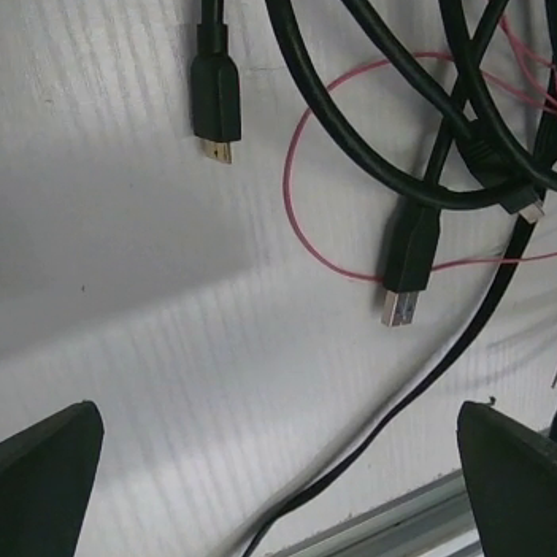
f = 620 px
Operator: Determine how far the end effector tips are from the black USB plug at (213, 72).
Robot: Approx. 3.5 inches.
